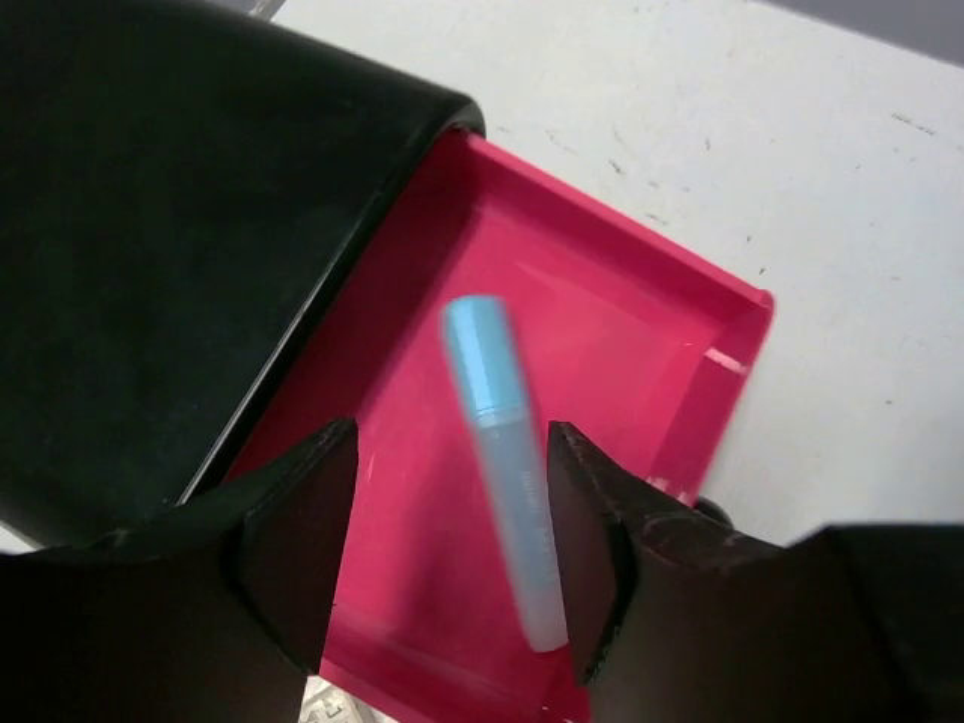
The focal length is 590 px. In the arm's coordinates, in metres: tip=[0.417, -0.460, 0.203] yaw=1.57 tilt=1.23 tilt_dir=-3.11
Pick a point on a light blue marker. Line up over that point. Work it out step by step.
Light blue marker: pixel (505, 467)
Where the gripper would land: (471, 475)
Offset right in the picture ≈ 0.013 m
Offset up in the picture ≈ 0.001 m
Picture right, in the arm's axes = (cos(yaw), sin(yaw)) = (cos(1.57), sin(1.57)) = (0.001, 1.000)
Picture up, in the arm's axes = (-sin(yaw), cos(yaw)) = (-1.000, 0.001)
Move = offset right · picture right + offset up · picture up = 0.013 · (0.001, 1.000) + 0.001 · (-1.000, 0.001) = (-0.001, 0.013) m
New position = tip + move = (0.417, -0.460) + (-0.001, 0.013) = (0.416, -0.447) m
Length of the move = √((-0.001)² + 0.013²) = 0.013 m
Lined up to begin with (within 0.02 m)? 0.013 < 0.02, so yes
